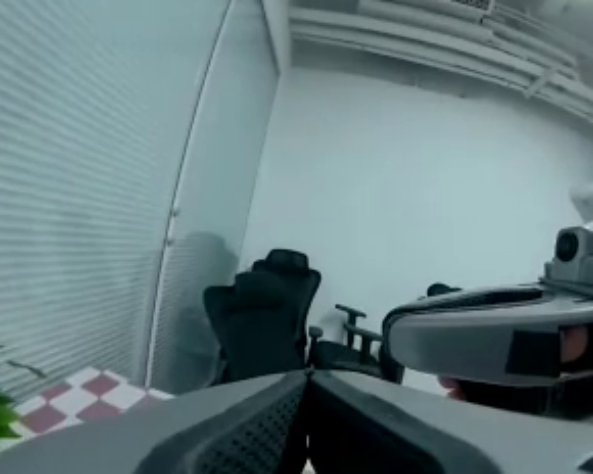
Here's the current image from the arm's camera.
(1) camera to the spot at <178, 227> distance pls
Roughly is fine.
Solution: Approximately 116 centimeters
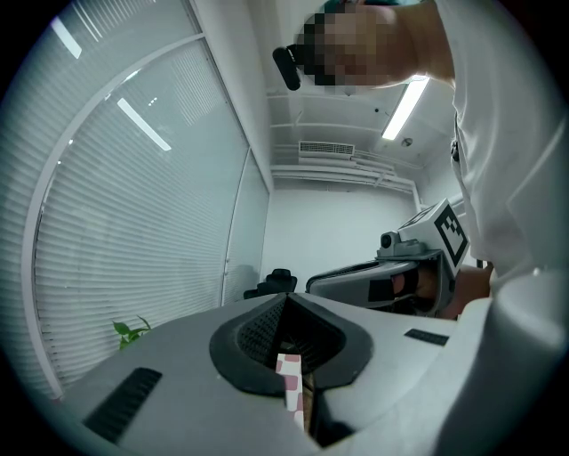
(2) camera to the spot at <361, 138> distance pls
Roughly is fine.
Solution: Approximately 208 centimeters
